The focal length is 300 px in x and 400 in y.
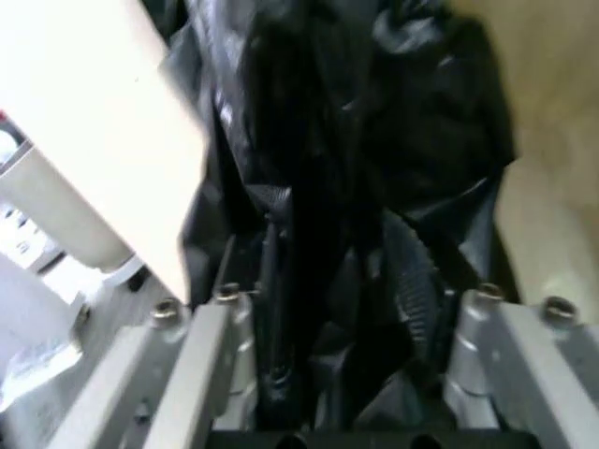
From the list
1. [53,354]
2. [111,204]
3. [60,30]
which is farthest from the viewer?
[53,354]

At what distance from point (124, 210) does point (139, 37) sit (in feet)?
1.076

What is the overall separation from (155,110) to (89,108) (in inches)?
5.01

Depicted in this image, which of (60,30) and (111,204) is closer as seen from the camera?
(60,30)

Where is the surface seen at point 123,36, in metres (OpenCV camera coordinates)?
(-0.284, -0.237, 0.500)

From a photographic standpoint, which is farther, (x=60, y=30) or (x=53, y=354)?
(x=53, y=354)

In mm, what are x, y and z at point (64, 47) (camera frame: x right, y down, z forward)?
(-392, -229, 514)

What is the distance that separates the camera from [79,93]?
558mm

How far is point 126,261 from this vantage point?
113.8 centimetres

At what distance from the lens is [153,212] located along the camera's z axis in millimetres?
711

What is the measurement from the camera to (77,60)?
1.723ft

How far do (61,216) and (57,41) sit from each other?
23.83 inches

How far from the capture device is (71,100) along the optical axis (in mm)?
566

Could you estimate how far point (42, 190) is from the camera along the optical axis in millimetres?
909

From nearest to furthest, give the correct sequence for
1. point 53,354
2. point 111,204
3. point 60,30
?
point 60,30 < point 111,204 < point 53,354

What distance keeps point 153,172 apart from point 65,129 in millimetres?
173

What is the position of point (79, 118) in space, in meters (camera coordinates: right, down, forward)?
(-0.417, -0.158, 0.585)

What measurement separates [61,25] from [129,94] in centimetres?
11.9

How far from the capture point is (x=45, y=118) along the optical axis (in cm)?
58.8

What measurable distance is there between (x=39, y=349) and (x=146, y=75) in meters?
0.953

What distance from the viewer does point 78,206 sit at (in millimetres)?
963

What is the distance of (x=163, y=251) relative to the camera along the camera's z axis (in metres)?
0.780
